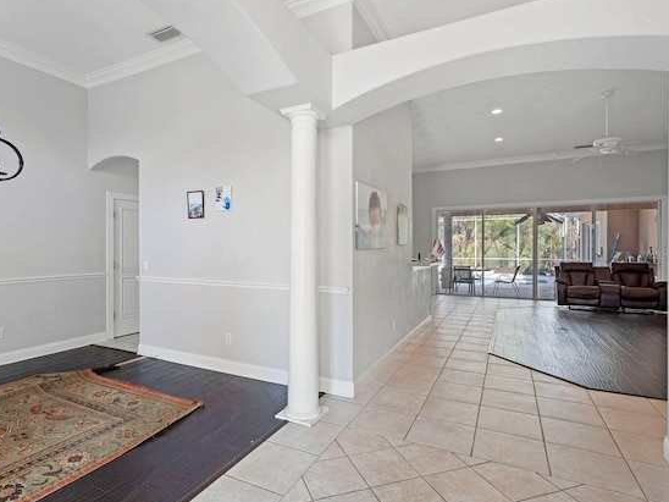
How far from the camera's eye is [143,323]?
175 inches

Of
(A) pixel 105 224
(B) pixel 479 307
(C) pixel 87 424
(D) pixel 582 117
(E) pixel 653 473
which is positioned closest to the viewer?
(E) pixel 653 473

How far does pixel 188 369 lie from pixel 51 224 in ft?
8.46

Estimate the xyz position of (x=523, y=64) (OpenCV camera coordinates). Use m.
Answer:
(1.21, -1.20, 2.49)

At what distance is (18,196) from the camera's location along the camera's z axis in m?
4.22

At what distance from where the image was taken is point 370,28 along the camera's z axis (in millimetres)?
3666

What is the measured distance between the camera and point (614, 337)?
17.9ft

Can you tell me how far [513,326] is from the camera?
6.18 meters

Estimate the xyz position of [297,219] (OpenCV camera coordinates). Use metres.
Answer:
(-0.29, -0.24, 2.89)

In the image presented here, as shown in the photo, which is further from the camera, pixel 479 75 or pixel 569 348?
pixel 569 348

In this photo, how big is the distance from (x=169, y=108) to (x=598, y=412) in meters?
5.09

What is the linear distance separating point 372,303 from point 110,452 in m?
2.47

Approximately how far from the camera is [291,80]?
2490 mm

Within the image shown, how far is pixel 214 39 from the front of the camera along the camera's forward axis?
2.24 meters

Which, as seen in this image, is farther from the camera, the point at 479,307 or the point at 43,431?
the point at 479,307

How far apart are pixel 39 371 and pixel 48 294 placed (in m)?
1.07

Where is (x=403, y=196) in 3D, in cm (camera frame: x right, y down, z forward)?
(90, -73, 504)

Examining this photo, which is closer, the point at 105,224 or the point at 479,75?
the point at 479,75

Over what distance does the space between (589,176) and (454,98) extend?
16.6 ft

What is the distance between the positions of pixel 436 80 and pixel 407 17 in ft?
4.88

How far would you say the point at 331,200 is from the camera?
3349 millimetres

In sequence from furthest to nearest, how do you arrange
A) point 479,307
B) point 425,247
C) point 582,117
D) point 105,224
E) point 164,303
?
point 425,247 > point 479,307 > point 582,117 > point 105,224 > point 164,303

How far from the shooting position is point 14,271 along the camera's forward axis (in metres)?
4.19
